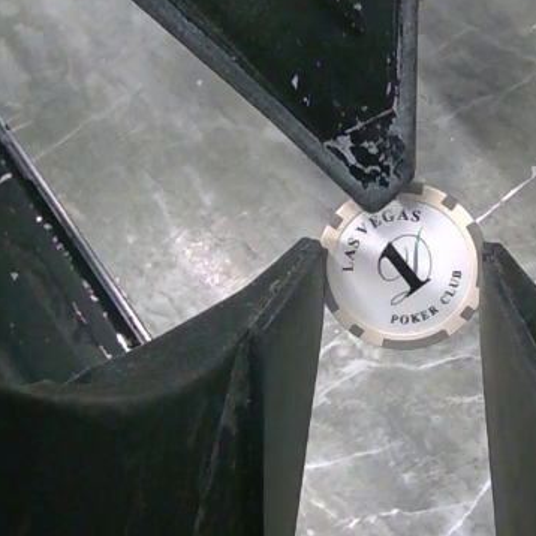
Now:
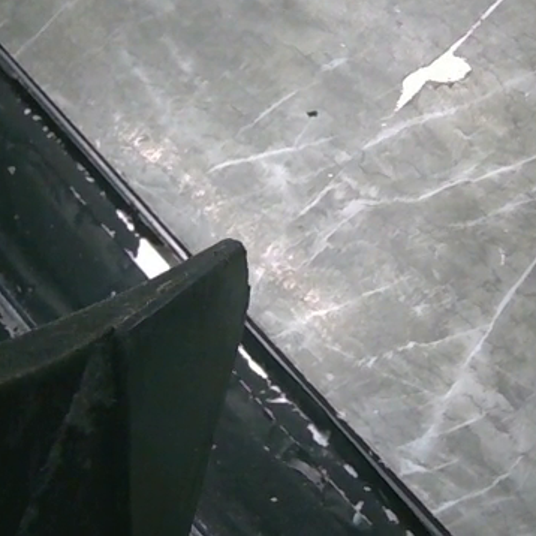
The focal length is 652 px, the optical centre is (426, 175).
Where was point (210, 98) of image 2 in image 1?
[226, 234]
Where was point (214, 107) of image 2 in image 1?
[230, 244]
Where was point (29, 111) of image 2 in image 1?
[40, 219]
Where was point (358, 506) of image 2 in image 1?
out of view
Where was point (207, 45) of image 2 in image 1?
[230, 182]
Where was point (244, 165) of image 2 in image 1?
hidden
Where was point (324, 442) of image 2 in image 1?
out of view
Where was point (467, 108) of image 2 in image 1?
hidden
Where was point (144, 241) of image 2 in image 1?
hidden
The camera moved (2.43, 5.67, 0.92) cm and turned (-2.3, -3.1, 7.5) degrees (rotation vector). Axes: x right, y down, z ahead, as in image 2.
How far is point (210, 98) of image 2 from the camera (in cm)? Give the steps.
Same point in image 1: (226, 234)
Lens distortion: small
Without the rotation = (226, 234) rotated by (2.3, 3.1, -7.5) degrees = (272, 230)
Parallax in y = 230 - 98 = 132 px
Pixels from centre = 230 - 175 = 55 px
Depth = (focal length * move down - pixels from centre * move ahead) / parallax = (652 * 5.67 - 55 * 0.92) / 132 = (3696.84 - 50.6) / 132 = 3646.24 / 132 = 27.6 cm
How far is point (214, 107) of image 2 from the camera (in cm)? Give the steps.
Same point in image 1: (230, 244)
Lens distortion: small
Without the rotation = (230, 244) rotated by (2.3, 3.1, -7.5) degrees = (277, 239)
Parallax in y = 239 - 107 = 132 px
Pixels from centre = 239 - 175 = 64 px
Depth = (focal length * move down - pixels from centre * move ahead) / parallax = (652 * 5.67 - 64 * 0.92) / 132 = (3696.84 - 58.88) / 132 = 3637.96 / 132 = 27.6 cm
